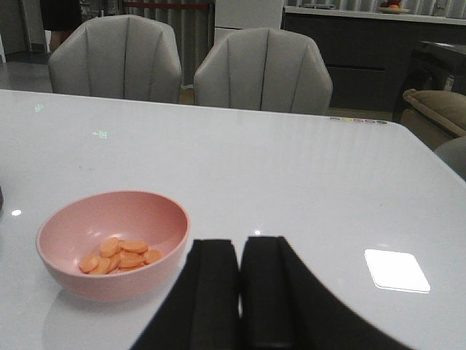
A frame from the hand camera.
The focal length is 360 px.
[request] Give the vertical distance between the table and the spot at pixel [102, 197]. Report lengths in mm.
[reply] ~52mm.
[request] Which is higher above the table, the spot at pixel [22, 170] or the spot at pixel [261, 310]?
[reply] The spot at pixel [261, 310].
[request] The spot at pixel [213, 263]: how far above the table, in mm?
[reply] ~192mm.
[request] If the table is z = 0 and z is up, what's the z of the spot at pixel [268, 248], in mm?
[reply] ~192mm.
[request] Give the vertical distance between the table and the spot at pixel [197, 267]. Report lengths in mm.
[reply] ~192mm.
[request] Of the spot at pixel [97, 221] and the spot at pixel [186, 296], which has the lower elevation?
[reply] The spot at pixel [97, 221].
